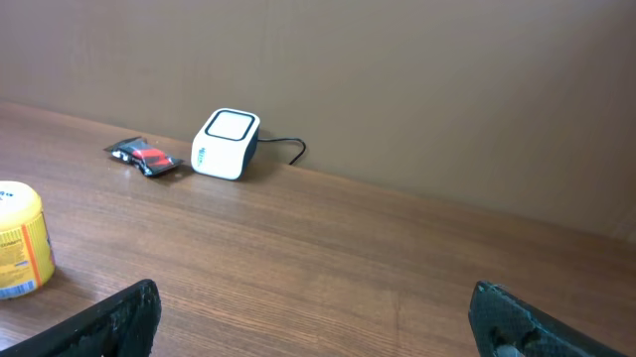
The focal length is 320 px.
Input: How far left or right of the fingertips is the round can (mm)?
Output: Left: 251 mm
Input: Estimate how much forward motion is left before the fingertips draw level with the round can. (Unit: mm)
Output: 148 mm
